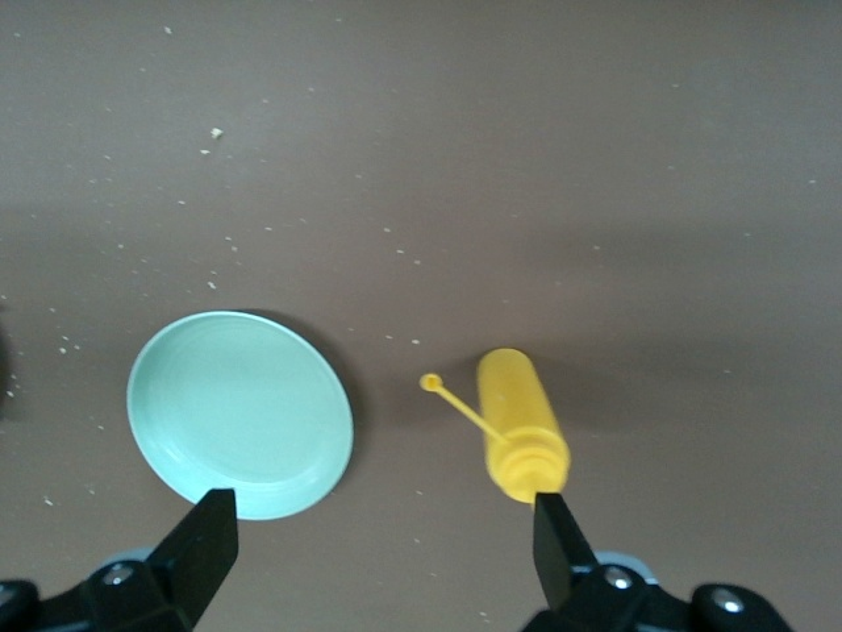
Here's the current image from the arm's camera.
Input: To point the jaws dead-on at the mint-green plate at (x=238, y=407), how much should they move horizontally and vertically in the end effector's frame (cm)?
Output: 15.3 centimetres to the left; 5.4 centimetres down.
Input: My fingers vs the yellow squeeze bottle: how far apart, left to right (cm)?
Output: 7.2 centimetres to the right.
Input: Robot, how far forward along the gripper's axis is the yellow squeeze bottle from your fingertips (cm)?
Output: ~12.5 centimetres.
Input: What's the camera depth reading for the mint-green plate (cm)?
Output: ~45.6 centimetres.
